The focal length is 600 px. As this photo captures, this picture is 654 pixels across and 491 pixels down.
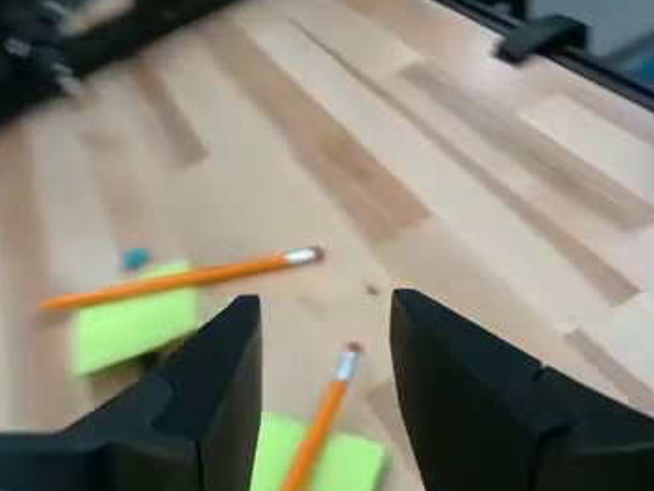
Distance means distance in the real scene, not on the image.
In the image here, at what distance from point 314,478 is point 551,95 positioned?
27.9cm

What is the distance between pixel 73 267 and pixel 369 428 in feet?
0.75

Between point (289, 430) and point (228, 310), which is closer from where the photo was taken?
point (228, 310)

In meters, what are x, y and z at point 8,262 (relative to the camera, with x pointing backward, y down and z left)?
(-0.405, 0.012, 0.225)

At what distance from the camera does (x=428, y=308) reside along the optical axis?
9.8cm

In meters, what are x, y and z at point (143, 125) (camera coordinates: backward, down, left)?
(-0.482, -0.100, 0.152)

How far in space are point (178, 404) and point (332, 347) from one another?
0.795 feet

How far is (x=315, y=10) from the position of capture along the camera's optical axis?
21.44 inches

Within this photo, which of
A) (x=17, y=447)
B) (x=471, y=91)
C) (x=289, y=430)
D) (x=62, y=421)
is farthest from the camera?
(x=471, y=91)

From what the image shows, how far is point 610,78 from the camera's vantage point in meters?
0.39

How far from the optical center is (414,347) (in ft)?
0.30

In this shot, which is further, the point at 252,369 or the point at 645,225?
the point at 645,225

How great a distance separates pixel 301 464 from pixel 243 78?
0.34 metres

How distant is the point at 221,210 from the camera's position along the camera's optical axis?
0.39 m

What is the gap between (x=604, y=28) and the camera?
5.899 feet

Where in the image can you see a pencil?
(315, 432)

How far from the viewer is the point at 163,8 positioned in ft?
1.87

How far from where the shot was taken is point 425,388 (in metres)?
0.09
